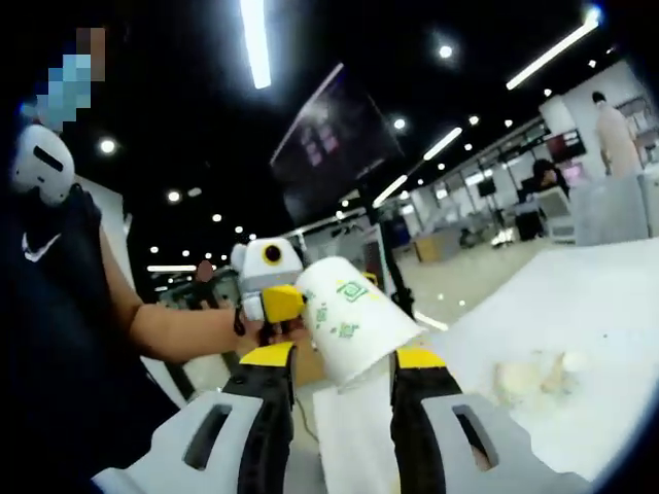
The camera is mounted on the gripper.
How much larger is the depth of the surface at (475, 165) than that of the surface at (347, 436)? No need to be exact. 4.3 m
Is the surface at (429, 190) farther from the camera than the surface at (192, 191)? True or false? true
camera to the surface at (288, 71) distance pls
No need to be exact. 1.5 m
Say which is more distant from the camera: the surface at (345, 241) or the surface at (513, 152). the surface at (345, 241)
